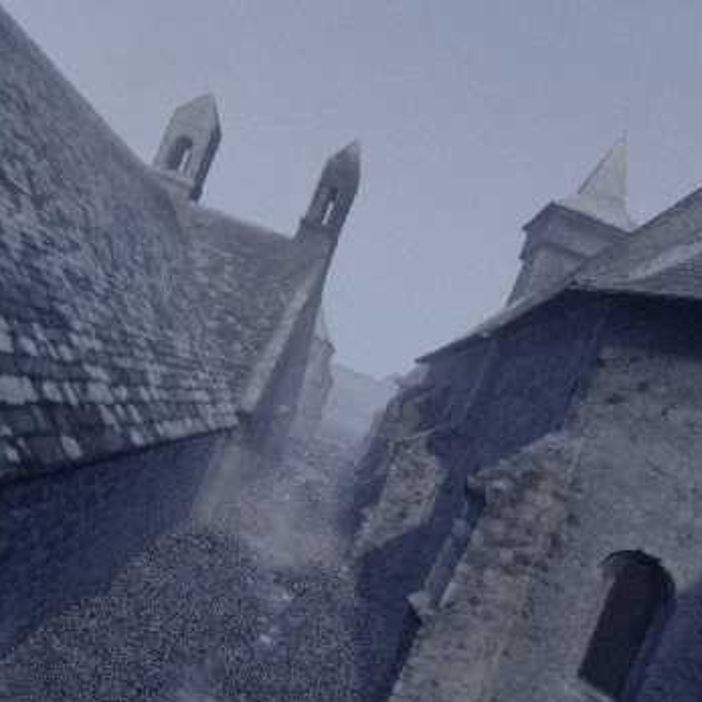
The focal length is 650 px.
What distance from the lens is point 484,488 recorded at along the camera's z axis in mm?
8932

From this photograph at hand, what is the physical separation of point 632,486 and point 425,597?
3146mm

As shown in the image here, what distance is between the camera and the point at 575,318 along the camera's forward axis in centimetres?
1132

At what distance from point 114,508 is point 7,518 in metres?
3.34

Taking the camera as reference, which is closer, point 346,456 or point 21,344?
point 21,344

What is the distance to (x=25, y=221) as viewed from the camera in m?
8.34

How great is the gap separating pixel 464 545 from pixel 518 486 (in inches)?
43.3

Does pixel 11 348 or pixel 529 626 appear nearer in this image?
pixel 11 348

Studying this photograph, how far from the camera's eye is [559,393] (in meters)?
10.5

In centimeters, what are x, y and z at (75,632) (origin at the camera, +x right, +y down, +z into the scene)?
(-368, 375, 824)

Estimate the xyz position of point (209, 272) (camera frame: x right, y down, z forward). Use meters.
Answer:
(-4.67, -2.52, 20.81)

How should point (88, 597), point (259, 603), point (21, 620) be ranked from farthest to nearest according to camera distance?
point (259, 603)
point (88, 597)
point (21, 620)

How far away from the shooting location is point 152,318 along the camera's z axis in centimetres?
1258

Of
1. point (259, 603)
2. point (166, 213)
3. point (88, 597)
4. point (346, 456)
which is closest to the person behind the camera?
point (88, 597)

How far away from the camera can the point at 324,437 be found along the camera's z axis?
203 feet

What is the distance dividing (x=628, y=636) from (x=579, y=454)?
2.41 metres

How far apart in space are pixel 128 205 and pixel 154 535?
794cm

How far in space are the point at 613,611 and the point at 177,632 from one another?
597cm

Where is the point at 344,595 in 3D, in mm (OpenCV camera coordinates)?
(-187, 5545, 14436)

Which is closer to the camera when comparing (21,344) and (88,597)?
(21,344)

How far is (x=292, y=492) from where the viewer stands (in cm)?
2601

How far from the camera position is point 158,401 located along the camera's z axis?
1043cm

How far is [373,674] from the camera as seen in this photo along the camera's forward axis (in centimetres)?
1098
